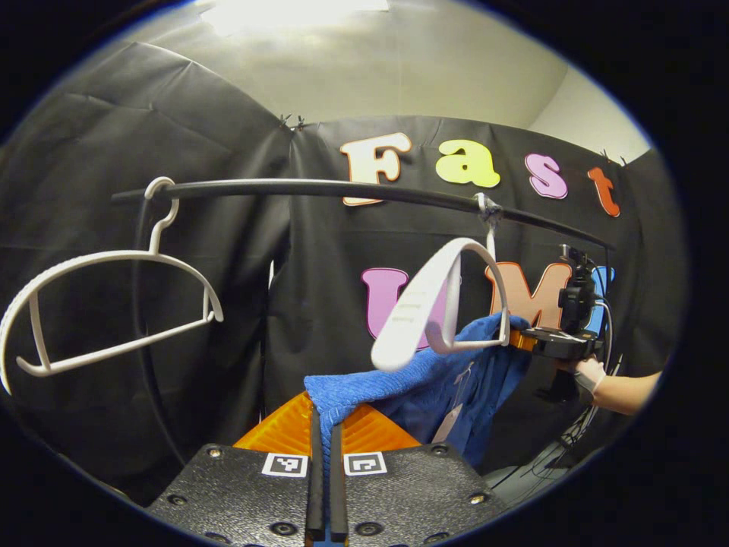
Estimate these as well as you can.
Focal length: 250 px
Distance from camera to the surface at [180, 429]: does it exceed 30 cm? Yep.
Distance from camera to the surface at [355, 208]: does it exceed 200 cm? Nope.
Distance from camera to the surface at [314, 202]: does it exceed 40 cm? Yep.
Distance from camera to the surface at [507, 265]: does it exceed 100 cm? Nope.
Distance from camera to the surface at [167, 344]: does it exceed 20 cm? Yep.
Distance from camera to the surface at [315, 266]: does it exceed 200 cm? Nope.
